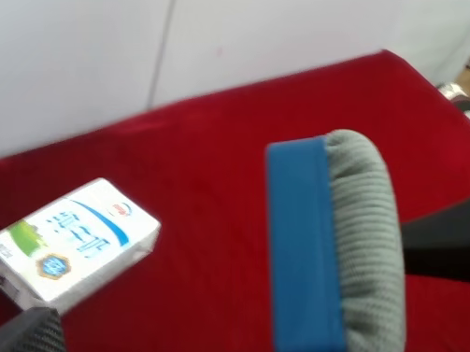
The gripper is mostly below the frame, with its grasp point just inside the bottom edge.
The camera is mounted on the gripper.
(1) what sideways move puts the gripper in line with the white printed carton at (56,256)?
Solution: 6.4 in to the left.
